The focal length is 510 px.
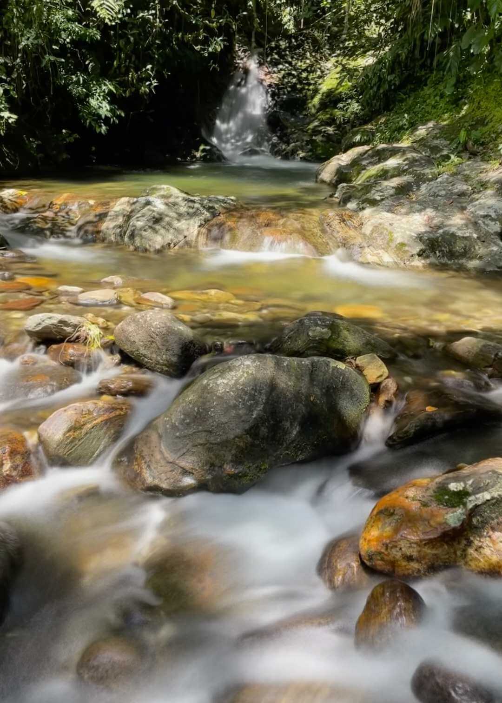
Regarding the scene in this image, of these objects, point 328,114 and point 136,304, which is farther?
point 328,114

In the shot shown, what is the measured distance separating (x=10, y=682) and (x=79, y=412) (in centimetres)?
148

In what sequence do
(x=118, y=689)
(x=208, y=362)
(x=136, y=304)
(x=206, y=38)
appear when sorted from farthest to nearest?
1. (x=206, y=38)
2. (x=136, y=304)
3. (x=208, y=362)
4. (x=118, y=689)

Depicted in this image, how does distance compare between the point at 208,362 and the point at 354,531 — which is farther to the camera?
the point at 208,362

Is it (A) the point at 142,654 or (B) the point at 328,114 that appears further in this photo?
(B) the point at 328,114

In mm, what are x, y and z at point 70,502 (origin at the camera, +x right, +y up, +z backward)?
(-1021, -855, -2902)

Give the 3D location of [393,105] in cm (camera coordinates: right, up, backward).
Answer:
(322, 556, -1159)

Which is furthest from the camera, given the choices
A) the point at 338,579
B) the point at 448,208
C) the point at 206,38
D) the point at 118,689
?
the point at 206,38

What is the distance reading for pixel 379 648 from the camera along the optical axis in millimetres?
2020

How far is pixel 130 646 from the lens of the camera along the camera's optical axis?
2145 mm

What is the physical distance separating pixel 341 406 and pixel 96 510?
5.20 ft

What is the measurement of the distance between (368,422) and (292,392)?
0.62 m

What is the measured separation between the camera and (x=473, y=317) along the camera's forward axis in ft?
16.0

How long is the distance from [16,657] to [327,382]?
2.15 meters

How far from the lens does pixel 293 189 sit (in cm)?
959

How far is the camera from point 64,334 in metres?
3.99

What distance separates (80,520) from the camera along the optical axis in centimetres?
281

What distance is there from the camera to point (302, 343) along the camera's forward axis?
3934mm

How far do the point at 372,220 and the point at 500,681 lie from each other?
6085 mm

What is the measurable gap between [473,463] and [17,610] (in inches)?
92.5

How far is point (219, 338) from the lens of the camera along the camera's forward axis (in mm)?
4258

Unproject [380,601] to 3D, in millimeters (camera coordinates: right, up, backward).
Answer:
(528, -1018, -2082)

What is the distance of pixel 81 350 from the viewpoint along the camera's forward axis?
3.90 metres
